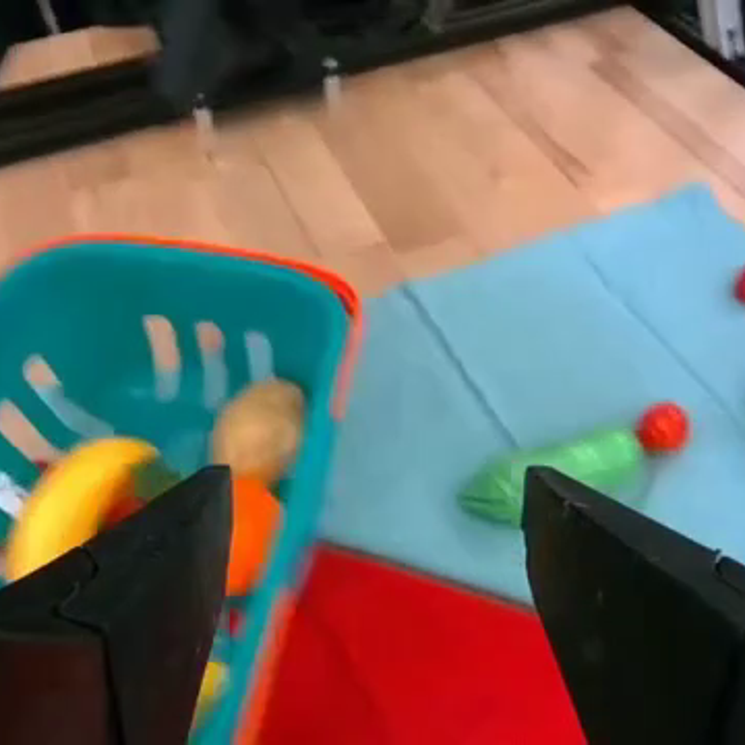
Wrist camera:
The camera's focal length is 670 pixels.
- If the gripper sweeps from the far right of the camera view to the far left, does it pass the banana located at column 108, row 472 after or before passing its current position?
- After
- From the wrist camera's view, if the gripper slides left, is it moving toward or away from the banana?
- Toward
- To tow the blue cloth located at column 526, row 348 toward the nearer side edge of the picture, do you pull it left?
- No
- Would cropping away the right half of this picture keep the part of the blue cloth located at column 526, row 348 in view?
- No
